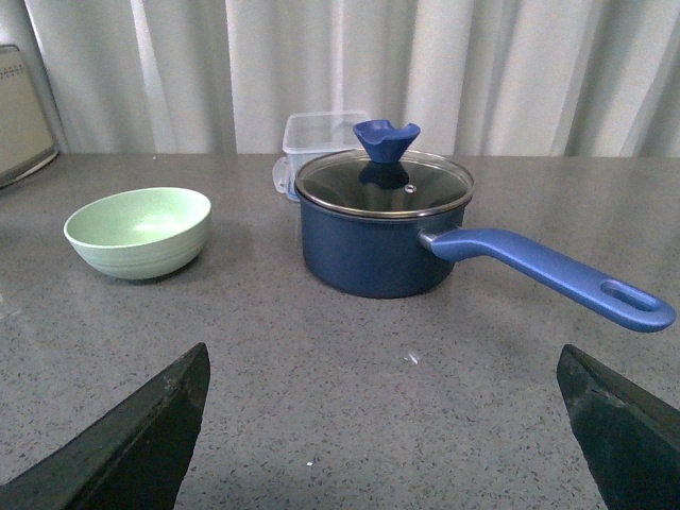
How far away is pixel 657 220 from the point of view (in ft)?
1.774

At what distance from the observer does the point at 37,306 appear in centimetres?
38.2

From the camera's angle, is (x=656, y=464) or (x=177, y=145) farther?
(x=177, y=145)

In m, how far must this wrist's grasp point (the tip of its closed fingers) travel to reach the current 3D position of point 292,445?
0.191

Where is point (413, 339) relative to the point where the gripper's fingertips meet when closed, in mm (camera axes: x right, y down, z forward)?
(52, 42, 246)

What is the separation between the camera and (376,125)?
407mm

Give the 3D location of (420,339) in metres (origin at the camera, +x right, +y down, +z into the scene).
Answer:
(0.065, 0.065, 0.346)

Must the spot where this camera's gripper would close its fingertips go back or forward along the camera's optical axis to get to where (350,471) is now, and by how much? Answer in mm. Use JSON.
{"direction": "forward", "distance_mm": 148}

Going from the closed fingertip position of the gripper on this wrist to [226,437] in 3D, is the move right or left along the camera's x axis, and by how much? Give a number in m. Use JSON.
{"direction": "left", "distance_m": 0.080}

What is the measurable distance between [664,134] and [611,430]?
0.913m

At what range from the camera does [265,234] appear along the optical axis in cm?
50.2

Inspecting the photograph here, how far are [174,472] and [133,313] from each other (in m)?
0.326

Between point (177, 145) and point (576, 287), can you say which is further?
point (177, 145)

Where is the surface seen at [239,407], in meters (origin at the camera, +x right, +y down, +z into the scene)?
(-0.069, 0.101, 0.288)

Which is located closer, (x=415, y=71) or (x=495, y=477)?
(x=495, y=477)

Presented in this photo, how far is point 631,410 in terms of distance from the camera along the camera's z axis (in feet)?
0.253

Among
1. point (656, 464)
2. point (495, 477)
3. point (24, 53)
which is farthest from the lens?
point (24, 53)

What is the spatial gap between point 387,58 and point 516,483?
2.140 feet

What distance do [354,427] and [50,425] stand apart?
19.9cm

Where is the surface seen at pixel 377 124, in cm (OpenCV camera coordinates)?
(3.6, -13.1, 40.9)

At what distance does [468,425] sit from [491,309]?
13.2 centimetres

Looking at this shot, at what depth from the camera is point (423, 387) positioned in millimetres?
303

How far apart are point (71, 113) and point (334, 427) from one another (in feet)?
2.462

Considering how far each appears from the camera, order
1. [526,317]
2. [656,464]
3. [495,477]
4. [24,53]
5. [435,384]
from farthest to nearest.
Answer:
1. [24,53]
2. [526,317]
3. [435,384]
4. [495,477]
5. [656,464]

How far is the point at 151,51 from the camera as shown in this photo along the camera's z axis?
0.677m

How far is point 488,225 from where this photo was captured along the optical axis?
52.9 cm

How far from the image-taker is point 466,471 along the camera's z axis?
24.8 centimetres
